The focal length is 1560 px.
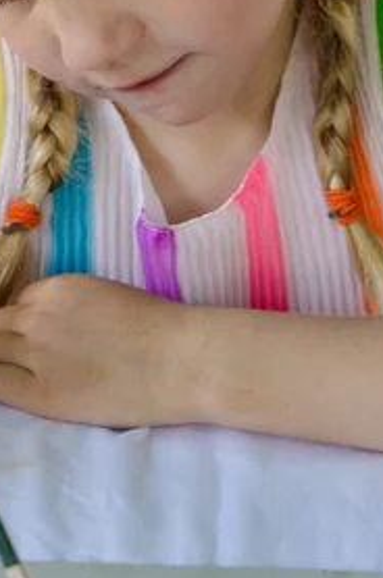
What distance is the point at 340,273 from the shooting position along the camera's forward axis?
3.42ft

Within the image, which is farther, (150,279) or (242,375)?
(150,279)

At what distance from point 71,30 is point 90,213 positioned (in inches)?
9.7

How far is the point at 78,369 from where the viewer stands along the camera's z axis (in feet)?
2.72

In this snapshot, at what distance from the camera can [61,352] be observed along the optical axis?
837 millimetres

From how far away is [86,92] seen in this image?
0.91 m

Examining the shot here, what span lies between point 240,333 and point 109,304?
0.08m

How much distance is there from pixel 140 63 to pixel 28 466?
22cm

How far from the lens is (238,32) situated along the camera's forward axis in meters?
0.85

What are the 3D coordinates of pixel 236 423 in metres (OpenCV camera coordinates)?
(0.02, 0.07, 0.82)

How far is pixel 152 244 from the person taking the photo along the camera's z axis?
3.40 ft

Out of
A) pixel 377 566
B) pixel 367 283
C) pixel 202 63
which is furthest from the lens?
pixel 367 283

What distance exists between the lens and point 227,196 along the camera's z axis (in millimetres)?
1058

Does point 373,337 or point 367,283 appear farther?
point 367,283

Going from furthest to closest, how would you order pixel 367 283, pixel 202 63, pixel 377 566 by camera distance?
pixel 367 283 > pixel 202 63 > pixel 377 566

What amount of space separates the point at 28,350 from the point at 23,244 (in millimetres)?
178

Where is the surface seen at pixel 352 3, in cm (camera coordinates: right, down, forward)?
(11, -19, 104)

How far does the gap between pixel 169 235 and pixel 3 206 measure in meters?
0.11

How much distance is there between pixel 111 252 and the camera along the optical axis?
3.39 ft

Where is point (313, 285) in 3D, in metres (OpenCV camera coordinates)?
(0.08, 0.00, 1.04)

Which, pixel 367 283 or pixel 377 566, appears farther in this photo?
pixel 367 283

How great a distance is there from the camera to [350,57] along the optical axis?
3.37 feet

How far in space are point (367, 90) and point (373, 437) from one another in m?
0.31
